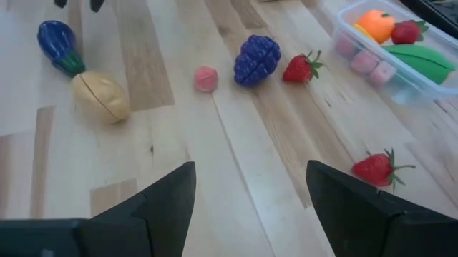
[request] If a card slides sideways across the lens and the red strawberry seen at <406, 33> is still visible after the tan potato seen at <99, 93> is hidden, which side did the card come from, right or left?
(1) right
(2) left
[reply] 2
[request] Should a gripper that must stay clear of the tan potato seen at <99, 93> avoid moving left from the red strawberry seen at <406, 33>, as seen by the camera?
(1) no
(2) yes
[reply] 2
